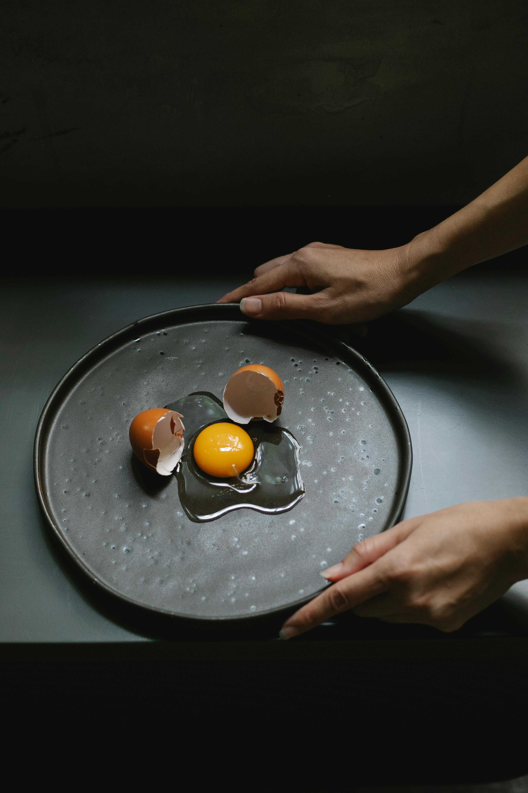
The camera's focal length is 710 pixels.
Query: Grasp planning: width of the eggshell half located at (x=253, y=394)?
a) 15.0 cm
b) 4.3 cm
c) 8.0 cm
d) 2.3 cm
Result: b
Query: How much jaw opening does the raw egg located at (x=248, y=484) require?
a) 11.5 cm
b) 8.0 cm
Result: b
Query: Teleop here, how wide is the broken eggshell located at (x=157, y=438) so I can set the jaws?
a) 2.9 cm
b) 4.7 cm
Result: b
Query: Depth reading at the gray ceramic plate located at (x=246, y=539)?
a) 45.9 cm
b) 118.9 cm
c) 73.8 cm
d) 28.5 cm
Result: a
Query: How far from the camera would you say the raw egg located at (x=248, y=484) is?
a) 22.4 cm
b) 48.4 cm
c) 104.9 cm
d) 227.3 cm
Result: b
